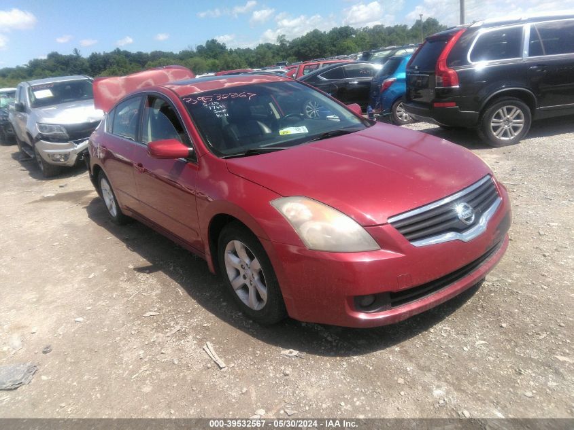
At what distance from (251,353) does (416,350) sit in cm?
101

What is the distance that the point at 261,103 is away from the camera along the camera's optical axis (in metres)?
3.72

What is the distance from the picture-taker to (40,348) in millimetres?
3151

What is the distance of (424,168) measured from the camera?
2.80 meters

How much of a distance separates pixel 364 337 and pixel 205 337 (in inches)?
41.7

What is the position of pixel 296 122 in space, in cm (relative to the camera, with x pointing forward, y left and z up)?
(365, -8, 77)

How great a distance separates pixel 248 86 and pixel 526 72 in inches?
184

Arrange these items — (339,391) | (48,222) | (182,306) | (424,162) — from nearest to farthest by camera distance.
(339,391), (424,162), (182,306), (48,222)

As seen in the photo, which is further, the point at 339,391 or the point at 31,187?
the point at 31,187

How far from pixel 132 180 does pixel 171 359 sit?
2127mm

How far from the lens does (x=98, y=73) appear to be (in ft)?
244

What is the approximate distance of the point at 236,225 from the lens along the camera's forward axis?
288 cm

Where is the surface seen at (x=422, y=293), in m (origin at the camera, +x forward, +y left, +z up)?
(2.52, -0.77, -0.45)

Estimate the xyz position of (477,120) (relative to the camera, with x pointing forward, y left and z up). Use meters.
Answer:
(6.56, -2.83, 1.40)

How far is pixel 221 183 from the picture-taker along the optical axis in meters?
2.98

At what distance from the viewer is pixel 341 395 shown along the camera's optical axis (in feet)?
7.68

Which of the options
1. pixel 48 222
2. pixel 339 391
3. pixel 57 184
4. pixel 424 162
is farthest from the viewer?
pixel 57 184

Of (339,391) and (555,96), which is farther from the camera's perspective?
(555,96)

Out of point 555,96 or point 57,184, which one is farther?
point 57,184

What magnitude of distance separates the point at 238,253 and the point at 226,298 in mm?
665

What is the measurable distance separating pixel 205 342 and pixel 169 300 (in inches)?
28.9

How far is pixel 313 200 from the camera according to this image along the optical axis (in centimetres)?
254

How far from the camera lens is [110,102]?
796 cm
